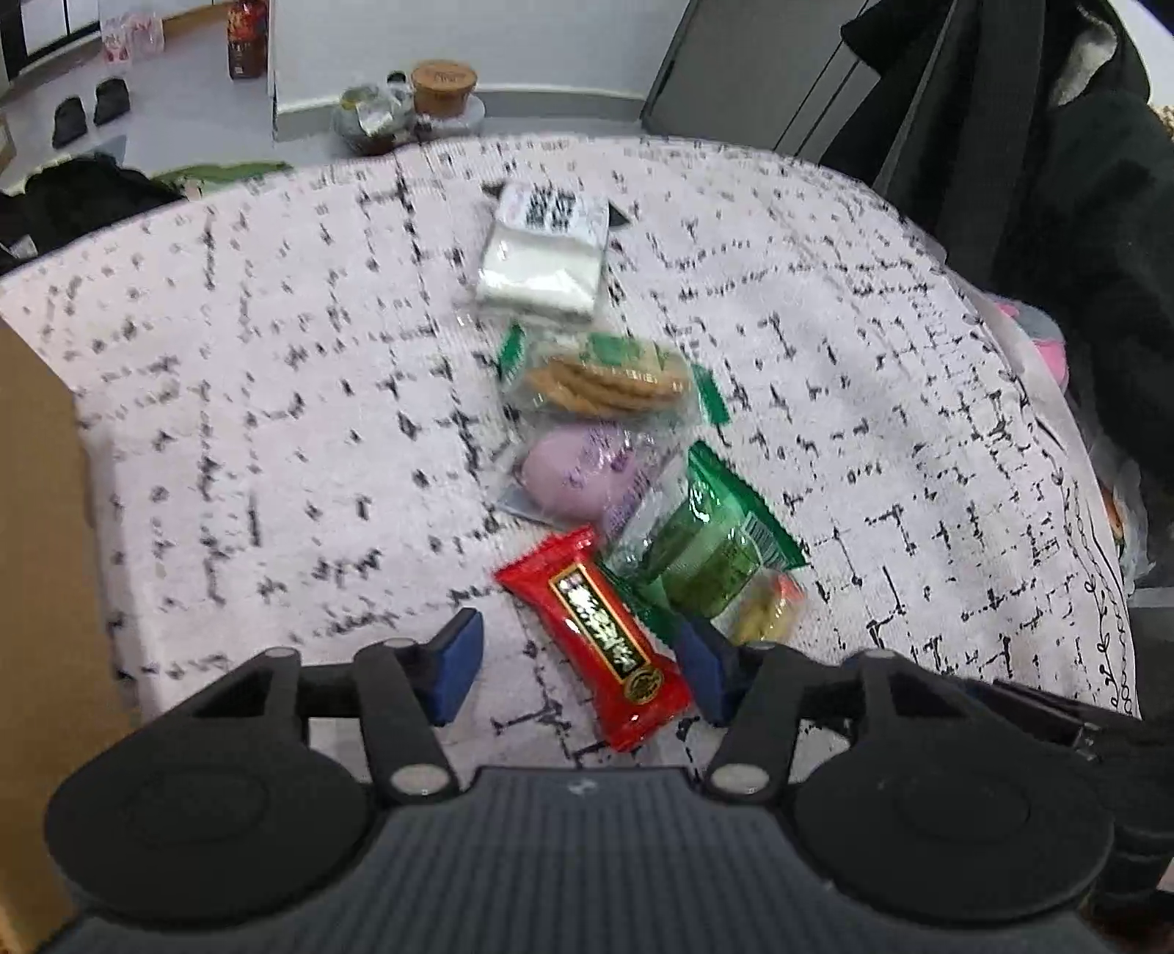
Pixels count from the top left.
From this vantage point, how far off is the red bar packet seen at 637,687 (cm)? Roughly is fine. 16
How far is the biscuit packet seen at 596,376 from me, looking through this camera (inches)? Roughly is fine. 7
